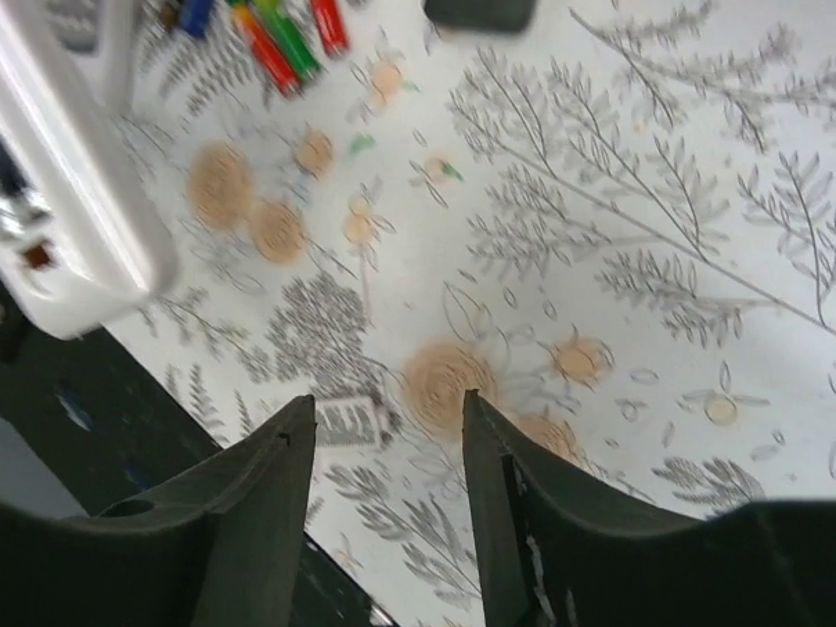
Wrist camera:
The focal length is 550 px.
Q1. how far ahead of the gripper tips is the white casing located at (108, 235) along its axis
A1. The white casing located at (108, 235) is 1.9 cm ahead.

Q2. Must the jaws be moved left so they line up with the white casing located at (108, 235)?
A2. Yes

